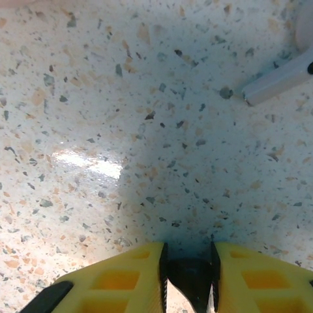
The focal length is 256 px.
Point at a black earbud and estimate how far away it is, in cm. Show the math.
Location: (190, 279)
Opposite edges: (173, 285), (210, 285)
Size in the image = 210 − 173 = 37 px
Physical size ≈ 1.3 cm
Depth = focal length × physical size ÷ size in the image = 256 × 1.3 ÷ 37 = 9.0 cm
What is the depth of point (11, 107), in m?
0.076
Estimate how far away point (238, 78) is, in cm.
7.1
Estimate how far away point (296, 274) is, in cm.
6.5
